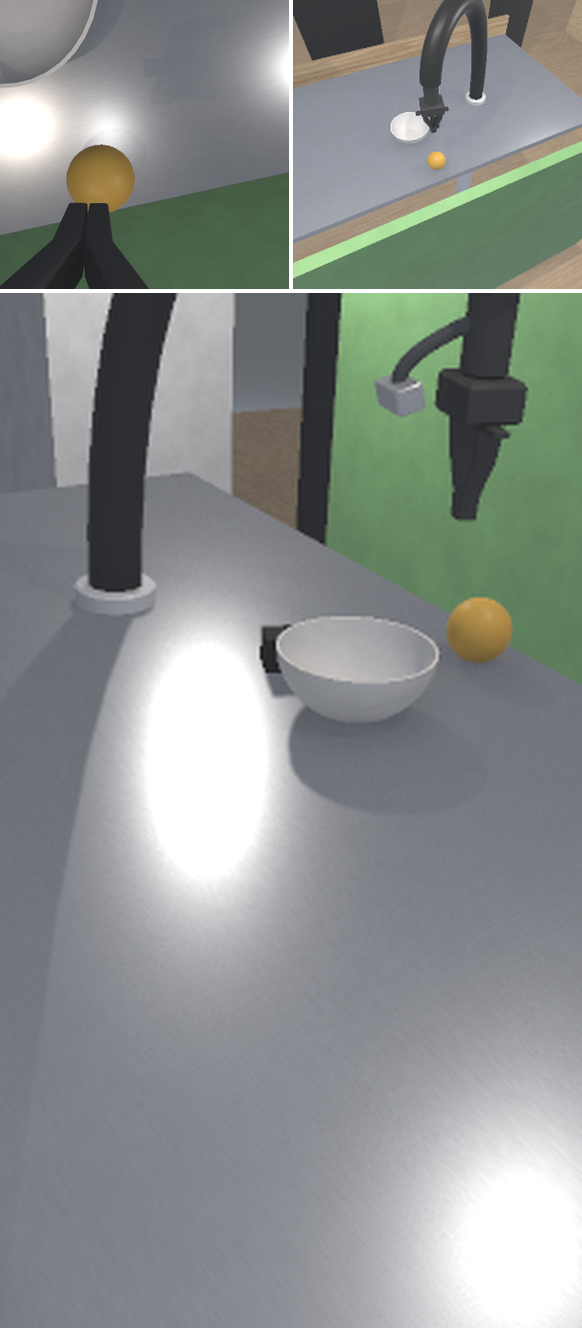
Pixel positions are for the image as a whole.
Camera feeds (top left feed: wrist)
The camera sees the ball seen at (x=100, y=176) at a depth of 0.205 meters.
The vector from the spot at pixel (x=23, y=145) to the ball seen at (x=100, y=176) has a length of 0.105 meters.
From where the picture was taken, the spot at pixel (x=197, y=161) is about 0.285 meters away.
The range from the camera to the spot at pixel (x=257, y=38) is 0.254 meters.
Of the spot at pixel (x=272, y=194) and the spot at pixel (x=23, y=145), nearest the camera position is the spot at pixel (x=23, y=145).
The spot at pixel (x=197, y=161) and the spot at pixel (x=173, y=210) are 0.477 meters apart.
